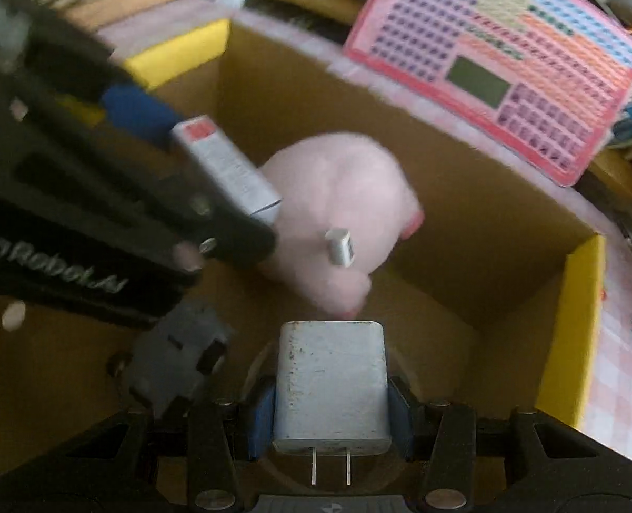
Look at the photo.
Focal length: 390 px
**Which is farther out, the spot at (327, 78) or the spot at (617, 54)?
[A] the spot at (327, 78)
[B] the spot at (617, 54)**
B

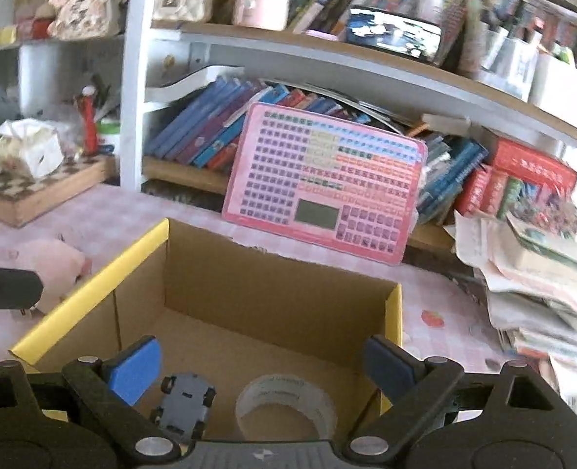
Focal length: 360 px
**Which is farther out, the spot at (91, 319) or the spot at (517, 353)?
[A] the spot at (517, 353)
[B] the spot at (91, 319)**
A

